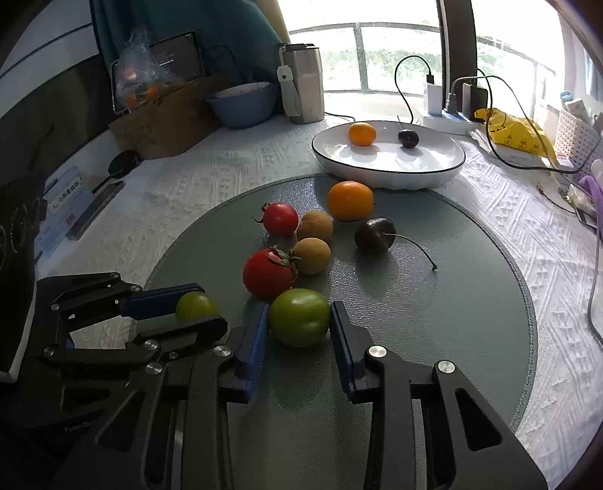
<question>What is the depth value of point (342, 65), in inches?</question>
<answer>Approx. 55.9 in</answer>
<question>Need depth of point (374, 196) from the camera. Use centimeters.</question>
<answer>Approx. 20.4 cm</answer>
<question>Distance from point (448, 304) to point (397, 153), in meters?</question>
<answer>Approx. 0.204 m</answer>
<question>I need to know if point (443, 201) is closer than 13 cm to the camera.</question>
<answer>No</answer>
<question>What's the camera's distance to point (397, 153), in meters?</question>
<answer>Approx. 0.253 m</answer>
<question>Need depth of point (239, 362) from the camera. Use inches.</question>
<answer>Approx. 2.9 in</answer>
